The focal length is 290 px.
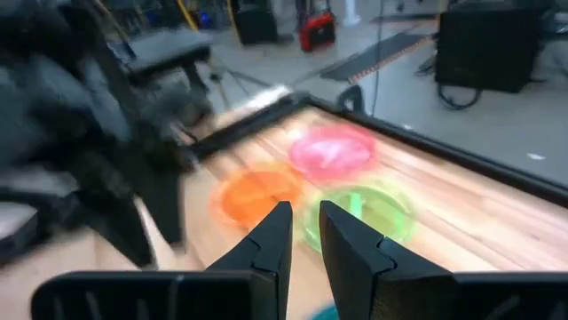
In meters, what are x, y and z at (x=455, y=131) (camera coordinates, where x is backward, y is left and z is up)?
(-1.753, -1.068, 0.187)

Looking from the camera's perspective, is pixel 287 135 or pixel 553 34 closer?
pixel 287 135

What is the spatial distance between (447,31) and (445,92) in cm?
42.1

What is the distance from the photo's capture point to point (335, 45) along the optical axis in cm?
363.9

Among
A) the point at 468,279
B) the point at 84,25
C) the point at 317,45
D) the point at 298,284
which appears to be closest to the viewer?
the point at 468,279

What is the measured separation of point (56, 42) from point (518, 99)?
7.970ft

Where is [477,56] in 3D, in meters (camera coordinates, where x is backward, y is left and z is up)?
(-1.932, -1.325, 0.712)

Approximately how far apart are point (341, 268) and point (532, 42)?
93.15 inches

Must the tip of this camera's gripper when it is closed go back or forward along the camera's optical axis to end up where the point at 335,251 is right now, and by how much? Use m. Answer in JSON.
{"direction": "back", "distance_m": 0.023}

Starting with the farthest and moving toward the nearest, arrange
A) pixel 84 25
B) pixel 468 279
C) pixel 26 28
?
pixel 84 25 → pixel 26 28 → pixel 468 279

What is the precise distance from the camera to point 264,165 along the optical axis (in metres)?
0.550

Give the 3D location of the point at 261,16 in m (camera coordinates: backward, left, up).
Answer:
(-4.091, 0.292, 2.071)

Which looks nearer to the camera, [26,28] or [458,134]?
[26,28]

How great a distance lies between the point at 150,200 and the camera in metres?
0.206

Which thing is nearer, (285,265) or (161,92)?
(285,265)

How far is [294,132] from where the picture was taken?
0.626 metres

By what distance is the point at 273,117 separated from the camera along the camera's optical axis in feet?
2.205

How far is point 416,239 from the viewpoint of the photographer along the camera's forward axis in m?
0.358

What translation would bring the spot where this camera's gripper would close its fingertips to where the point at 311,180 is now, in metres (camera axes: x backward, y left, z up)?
(-0.378, -0.040, -0.014)

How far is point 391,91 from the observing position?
235.5 cm

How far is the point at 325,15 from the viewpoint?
3.551m

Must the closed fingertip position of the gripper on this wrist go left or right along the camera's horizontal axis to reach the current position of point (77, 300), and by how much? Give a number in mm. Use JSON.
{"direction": "left", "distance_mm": 36}

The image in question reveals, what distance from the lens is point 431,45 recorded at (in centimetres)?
295.1

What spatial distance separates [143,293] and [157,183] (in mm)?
192

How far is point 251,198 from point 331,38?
143.58 inches

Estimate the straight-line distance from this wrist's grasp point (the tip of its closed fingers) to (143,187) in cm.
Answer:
14.8

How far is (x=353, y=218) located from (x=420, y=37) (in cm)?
376.9
